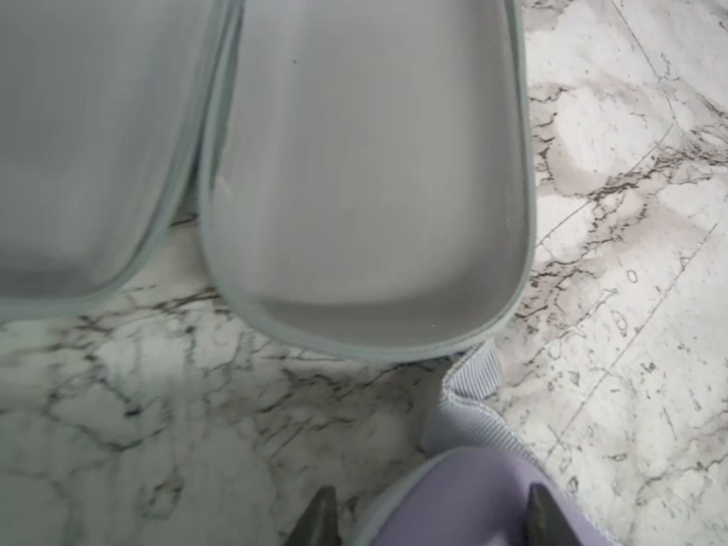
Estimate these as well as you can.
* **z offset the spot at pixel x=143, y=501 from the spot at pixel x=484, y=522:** 2 centimeters
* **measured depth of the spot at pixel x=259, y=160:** 12 centimeters
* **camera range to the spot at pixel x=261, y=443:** 11 centimeters
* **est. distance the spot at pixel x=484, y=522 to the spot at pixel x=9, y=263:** 10 centimeters
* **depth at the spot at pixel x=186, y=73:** 12 centimeters
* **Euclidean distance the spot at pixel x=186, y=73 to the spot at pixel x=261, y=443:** 9 centimeters
